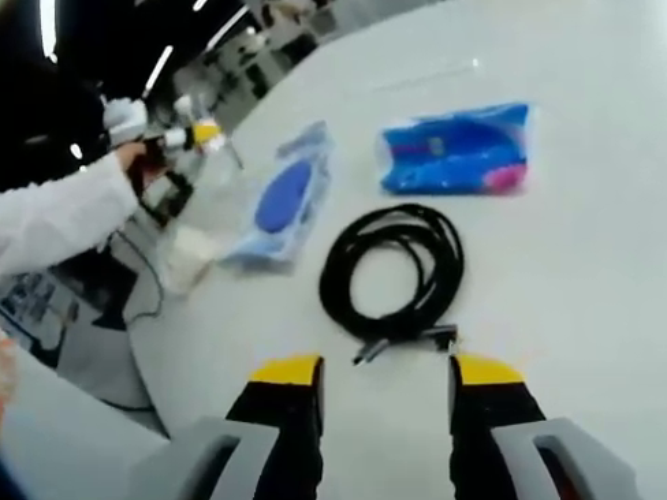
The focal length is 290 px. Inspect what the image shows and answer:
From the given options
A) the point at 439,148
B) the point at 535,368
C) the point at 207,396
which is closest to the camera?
the point at 535,368

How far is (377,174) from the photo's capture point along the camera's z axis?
0.281 meters

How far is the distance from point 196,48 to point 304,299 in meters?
5.193

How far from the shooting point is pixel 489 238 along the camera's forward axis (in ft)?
0.571

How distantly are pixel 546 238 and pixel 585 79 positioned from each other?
213 millimetres

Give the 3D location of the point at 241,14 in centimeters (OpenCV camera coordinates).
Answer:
(-159.8, -347.9, 315.8)

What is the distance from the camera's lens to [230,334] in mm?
287

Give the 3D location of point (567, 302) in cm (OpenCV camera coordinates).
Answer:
(12.9, 3.3, 12.1)

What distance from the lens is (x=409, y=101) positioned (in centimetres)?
32.9

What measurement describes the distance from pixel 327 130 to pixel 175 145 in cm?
23.6

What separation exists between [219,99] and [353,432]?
5.037 meters

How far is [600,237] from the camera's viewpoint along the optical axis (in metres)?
0.121

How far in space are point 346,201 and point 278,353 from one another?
0.158 m

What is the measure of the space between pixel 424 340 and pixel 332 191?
0.194 meters

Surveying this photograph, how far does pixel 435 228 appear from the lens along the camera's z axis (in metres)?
0.196

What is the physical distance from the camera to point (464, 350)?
0.488 feet

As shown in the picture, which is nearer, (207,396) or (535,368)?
(535,368)

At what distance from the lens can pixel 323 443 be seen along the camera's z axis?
0.166 meters

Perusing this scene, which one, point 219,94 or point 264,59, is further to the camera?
point 219,94

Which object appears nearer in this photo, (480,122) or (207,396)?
(480,122)

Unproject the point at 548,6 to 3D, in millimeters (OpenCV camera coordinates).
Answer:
(397, -477, 286)

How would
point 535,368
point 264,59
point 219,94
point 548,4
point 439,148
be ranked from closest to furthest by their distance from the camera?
point 535,368, point 439,148, point 548,4, point 264,59, point 219,94

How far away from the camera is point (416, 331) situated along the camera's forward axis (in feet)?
0.525
